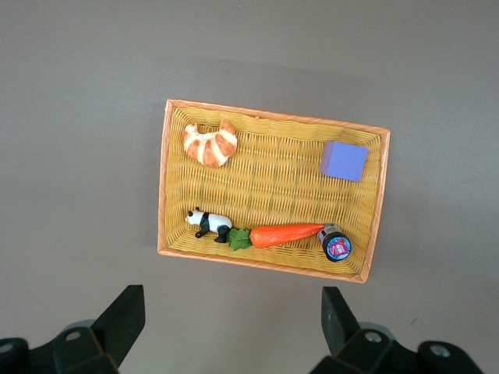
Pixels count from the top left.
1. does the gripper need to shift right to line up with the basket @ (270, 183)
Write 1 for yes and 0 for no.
1
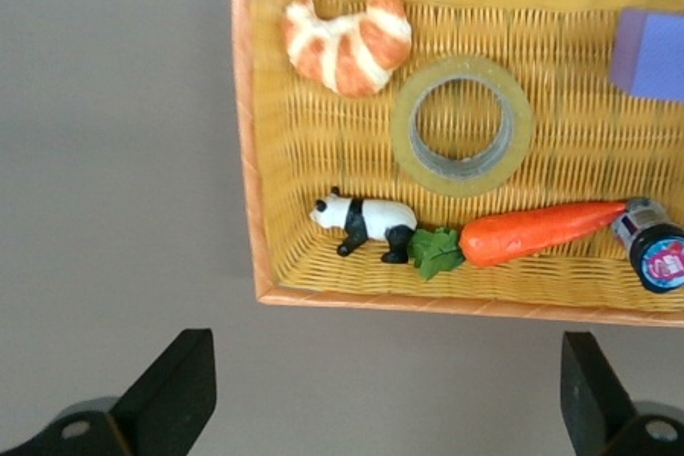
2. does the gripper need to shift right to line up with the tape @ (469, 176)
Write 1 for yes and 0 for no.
1
